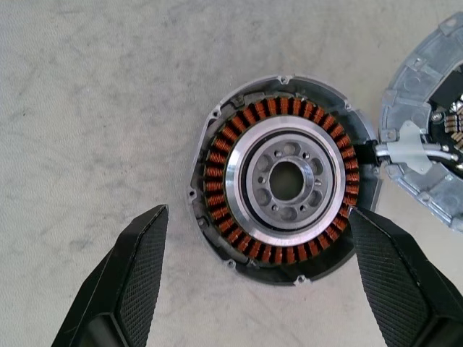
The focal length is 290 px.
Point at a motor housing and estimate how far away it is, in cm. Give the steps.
Location: (283, 181)
Edges: (240, 271), (326, 85)
Apparent size = √((326 − 240)² + (271 − 85)²) = 205 px
Physical size ≈ 9.5 cm
Distance = focal length × physical size ÷ apparent size = 290 × 9.5 ÷ 205 = 13.4 cm
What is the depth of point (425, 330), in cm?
6.2
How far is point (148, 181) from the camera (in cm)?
12.3
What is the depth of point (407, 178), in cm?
12.5
